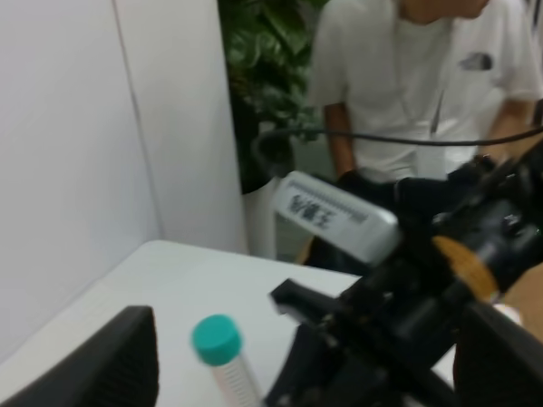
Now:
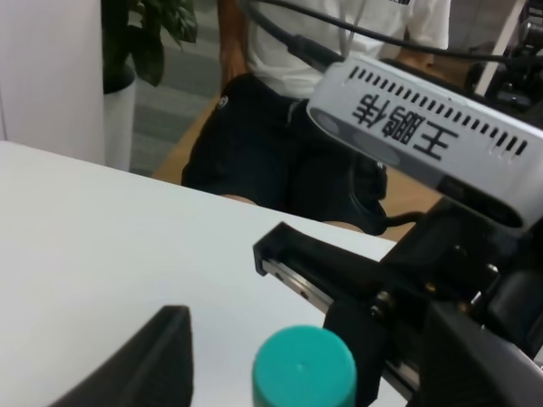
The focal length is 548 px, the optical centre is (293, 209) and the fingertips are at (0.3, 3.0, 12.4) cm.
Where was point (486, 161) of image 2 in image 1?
[347, 228]
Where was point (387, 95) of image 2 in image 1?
[303, 195]
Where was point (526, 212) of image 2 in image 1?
[368, 259]
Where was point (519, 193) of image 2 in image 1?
[362, 248]
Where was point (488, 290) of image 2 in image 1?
[380, 306]
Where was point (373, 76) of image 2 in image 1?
[296, 187]
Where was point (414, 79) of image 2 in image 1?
[317, 183]
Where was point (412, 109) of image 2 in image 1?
[314, 201]
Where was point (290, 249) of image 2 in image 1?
[292, 295]
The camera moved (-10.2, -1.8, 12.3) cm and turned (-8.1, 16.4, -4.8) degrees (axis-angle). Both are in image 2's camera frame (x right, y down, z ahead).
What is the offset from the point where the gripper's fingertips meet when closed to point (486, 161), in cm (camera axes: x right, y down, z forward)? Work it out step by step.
In image 1: (347, 228)
Lens distortion: small
With the camera's turn undone = (347, 228) rotated by (8.1, -16.4, 4.8) degrees = (190, 147)
Disparity in x = 190 − 486 = -296 px
Pixels from centre = 190 − 293 = -103 px
Depth = (focal length × move right − pixels from centre × move ahead) / disparity = (548 × (-10.2) − (-103) × 12.3) / (-296) = (-5589.6 − (-1266.9)) / (-296) = -4322.7 / (-296) = 14.6 cm
Right of the camera = (x − centre x) × depth / focal length = (486 − 293) × 14.6 / 548 = 5.1 cm
Down from the camera = (y − centre y) × depth / focal length = (161 − 209) × 14.6 / 548 = -1.3 cm
Offset = (right, down, depth) − fingertips = (5.1, -1.3, 14.6) − (0.3, 3.0, 12.4) = (4.8, -4.3, 2.2) cm
Between the fingers? no
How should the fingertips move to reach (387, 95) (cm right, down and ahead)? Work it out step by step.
In image 1: (303, 195)
Lens distortion: small
With the camera's turn undone = (303, 195) rotated by (8.1, -16.4, 4.8) degrees = (146, 108)
Disparity in x = 146 − 387 = -241 px
Pixels from centre = 146 − 293 = -147 px
Depth = (focal length × move right − pixels from centre × move ahead) / disparity = (548 × (-10.2) − (-147) × 12.3) / (-241) = (-5589.6 − (-1808.1)) / (-241) = -3781.5 / (-241) = 15.7 cm
Right of the camera = (x − centre x) × depth / focal length = (387 − 293) × 15.7 / 548 = 2.7 cm
Down from the camera = (y − centre y) × depth / focal length = (95 − 209) × 15.7 / 548 = -3.3 cm
Offset = (right, down, depth) − fingertips = (2.7, -3.3, 15.7) − (0.3, 3.0, 12.4) = (2.4, -6.3, 3.3) cm
Between the fingers? no
